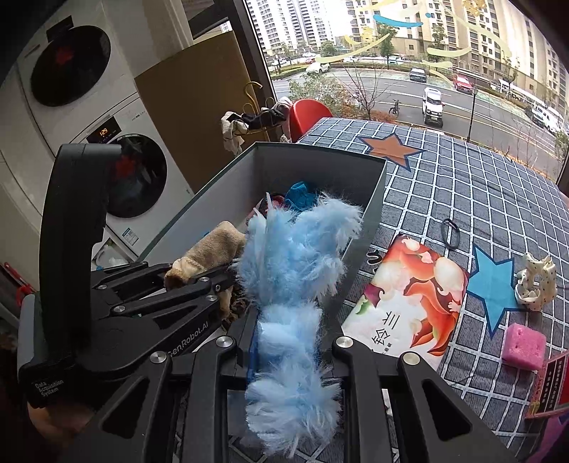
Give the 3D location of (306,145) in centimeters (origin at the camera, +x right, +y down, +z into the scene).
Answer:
(2.7, -12.9, 26.8)

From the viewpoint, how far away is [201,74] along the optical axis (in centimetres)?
81.5

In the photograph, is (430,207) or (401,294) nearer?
(401,294)

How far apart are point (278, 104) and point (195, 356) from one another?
0.955 metres

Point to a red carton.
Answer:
(551, 385)

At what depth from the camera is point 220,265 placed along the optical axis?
0.167 m

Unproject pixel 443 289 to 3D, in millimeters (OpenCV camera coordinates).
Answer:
(132, 38, 148)

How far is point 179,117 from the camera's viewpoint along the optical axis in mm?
977

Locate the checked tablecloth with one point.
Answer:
(480, 185)

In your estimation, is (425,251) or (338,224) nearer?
(338,224)

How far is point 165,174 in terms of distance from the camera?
115.5cm

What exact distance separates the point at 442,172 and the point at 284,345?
1.360ft

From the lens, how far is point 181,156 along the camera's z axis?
3.828ft

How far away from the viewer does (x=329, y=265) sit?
0.103 metres

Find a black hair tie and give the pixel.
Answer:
(450, 232)

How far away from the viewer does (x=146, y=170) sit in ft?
3.422

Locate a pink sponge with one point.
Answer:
[523, 346]

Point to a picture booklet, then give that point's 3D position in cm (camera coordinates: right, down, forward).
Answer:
(409, 299), at (9.8, 4.4, 15.1)

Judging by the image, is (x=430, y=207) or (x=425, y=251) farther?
(x=430, y=207)

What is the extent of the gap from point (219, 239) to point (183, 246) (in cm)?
13.4

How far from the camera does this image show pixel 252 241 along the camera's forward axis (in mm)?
116

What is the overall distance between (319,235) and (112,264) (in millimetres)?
1374
